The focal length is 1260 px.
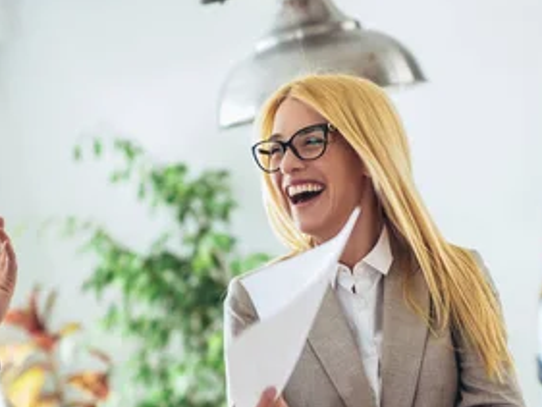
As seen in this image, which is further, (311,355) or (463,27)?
(463,27)

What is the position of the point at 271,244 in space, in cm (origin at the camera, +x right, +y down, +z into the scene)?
(0, 16, 506)

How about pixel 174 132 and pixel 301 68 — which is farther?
pixel 174 132

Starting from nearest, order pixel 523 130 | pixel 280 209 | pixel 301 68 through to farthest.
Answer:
1. pixel 280 209
2. pixel 301 68
3. pixel 523 130

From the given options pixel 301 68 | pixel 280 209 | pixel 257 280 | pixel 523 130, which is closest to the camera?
pixel 257 280

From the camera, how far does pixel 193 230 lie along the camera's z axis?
5075mm

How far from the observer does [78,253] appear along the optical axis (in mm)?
4845

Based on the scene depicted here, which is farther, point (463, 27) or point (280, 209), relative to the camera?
point (463, 27)

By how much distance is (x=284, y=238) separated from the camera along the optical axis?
201cm

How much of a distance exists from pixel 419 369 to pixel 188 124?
340 cm

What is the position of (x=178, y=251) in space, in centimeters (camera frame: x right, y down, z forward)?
(-37, 19, 499)

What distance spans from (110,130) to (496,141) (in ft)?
5.28

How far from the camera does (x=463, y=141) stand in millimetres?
4693

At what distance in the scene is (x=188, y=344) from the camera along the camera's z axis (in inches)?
183

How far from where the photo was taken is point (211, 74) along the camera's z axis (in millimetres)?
5070

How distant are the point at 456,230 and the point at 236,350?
137 inches

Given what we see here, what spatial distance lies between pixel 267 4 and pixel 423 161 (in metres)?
0.87

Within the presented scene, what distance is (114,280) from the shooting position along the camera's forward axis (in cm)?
470

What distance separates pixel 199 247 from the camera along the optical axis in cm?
468

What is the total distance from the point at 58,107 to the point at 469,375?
3.70 meters

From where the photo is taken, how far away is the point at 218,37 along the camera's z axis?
5061 mm

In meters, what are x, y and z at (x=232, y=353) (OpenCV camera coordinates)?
(-0.04, 0.16, 1.33)

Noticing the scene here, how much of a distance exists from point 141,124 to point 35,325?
3.18 feet
